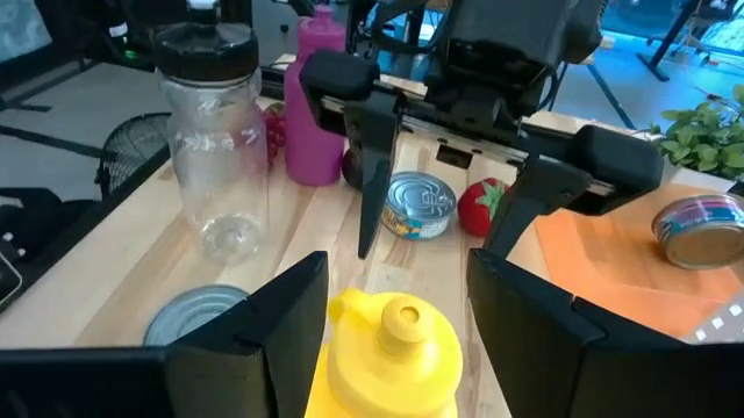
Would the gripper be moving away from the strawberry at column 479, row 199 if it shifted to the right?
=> Nope
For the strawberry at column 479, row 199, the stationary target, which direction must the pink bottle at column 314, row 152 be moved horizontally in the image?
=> right
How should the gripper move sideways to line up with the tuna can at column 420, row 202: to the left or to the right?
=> right
